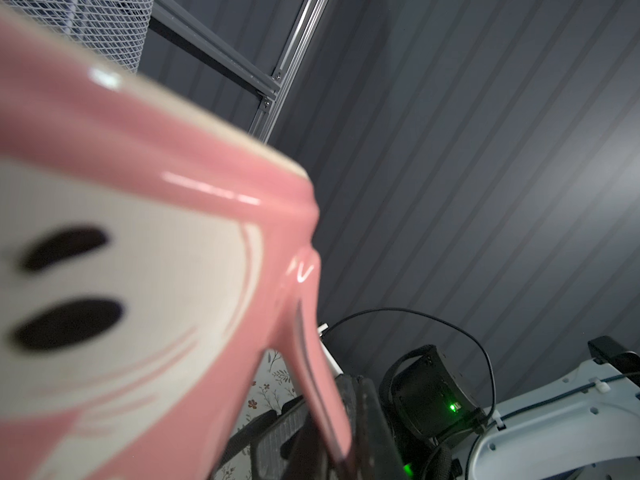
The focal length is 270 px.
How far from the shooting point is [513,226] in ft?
1.706

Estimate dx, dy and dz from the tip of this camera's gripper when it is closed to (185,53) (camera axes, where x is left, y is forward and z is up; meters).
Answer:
(0.210, 0.334, 0.315)

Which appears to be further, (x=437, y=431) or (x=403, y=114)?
(x=403, y=114)

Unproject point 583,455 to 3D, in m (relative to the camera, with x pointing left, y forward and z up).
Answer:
(-0.224, 0.209, -0.171)

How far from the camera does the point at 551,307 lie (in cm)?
51.8

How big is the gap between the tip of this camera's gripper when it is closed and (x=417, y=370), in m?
0.174

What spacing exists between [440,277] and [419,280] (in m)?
0.045

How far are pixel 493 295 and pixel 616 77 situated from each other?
427mm

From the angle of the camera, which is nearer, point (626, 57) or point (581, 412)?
point (581, 412)

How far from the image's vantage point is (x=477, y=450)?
232 millimetres

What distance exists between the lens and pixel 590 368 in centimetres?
23.2

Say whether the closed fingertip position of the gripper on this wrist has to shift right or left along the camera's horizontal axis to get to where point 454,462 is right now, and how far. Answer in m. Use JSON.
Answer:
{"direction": "right", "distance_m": 0.116}

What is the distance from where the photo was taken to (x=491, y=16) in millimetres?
480

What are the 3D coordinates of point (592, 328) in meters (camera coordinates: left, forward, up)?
(-0.556, 0.499, -0.168)

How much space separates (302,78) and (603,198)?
654 millimetres

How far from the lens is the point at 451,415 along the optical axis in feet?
0.699

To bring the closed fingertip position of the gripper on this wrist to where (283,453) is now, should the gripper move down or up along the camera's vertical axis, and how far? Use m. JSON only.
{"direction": "down", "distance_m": 0.054}

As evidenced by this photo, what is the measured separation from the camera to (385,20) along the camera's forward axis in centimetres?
54.4

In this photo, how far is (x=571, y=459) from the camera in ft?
0.695

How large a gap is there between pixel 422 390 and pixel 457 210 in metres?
0.427

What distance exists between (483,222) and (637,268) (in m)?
0.285

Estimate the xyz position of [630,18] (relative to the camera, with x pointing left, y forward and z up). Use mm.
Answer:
(-530, 413, 355)

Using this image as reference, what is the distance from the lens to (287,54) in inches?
23.72

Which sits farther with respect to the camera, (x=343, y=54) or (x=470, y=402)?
(x=343, y=54)

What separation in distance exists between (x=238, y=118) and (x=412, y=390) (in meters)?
0.582
